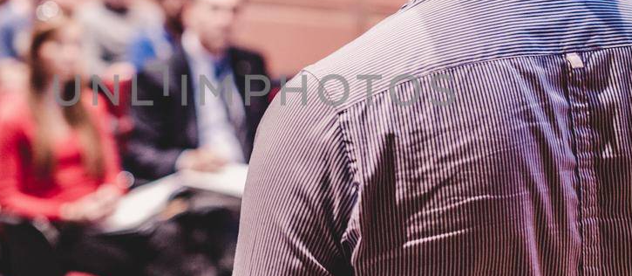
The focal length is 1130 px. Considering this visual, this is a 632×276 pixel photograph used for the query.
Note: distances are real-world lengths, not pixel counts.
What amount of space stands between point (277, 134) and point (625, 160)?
30 cm

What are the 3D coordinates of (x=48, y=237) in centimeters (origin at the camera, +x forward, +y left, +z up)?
(356, 85, -31)

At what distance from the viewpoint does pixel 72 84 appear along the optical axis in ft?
13.5

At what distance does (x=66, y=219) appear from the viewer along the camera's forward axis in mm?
3715

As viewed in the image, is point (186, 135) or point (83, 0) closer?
point (186, 135)

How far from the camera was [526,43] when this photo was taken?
975 mm

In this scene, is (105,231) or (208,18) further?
(208,18)

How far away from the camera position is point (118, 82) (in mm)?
5095

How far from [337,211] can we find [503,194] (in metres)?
0.14

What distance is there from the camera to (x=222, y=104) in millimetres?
4730

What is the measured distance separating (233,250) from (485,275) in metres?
3.30

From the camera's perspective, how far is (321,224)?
3.05ft

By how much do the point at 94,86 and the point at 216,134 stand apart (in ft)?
1.76

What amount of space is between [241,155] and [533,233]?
371cm

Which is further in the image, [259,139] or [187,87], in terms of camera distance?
[187,87]

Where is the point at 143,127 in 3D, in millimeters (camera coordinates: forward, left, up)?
(4525, 695, 40)

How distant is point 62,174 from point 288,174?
3.20 m

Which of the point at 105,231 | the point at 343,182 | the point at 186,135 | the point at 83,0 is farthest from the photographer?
the point at 83,0

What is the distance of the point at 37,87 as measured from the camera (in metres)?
4.03

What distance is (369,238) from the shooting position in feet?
3.05

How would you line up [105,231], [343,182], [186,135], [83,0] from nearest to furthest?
[343,182], [105,231], [186,135], [83,0]

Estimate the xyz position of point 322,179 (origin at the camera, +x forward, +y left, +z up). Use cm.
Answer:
(92, 0, -3)

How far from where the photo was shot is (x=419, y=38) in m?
0.96
